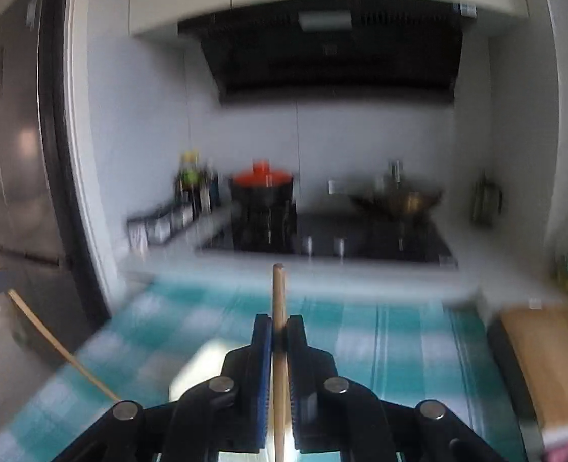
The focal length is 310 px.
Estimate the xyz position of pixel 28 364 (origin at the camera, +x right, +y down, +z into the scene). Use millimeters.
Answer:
(-1609, 829, 1316)

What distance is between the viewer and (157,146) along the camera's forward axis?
3.503 ft

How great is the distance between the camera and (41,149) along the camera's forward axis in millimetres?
734

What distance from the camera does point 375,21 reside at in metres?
0.75

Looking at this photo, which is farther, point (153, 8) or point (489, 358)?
point (153, 8)

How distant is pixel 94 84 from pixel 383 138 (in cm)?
101.5

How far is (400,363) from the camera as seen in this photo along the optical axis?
1.696 ft

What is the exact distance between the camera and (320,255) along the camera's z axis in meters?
0.84

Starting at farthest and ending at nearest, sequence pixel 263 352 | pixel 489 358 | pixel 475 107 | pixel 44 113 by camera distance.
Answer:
pixel 475 107, pixel 44 113, pixel 489 358, pixel 263 352

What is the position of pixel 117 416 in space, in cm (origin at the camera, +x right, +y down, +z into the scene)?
(-4.3, 4.8, 6.2)

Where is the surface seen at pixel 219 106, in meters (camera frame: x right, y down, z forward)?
(-0.268, -0.522, 1.214)

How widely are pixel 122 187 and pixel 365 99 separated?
92.0 centimetres

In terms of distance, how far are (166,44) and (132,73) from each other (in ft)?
0.82

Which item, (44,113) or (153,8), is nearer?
(44,113)

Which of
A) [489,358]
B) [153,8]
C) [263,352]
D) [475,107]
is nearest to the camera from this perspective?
[263,352]

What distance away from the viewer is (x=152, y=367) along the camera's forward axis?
527 millimetres

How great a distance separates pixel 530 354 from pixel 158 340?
0.73 meters

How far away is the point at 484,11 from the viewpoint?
0.59 meters

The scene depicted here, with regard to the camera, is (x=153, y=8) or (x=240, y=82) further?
(x=240, y=82)

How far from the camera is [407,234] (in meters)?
0.88

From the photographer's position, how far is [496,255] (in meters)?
0.77

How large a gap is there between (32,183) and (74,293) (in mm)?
424

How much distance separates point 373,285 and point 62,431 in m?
0.72
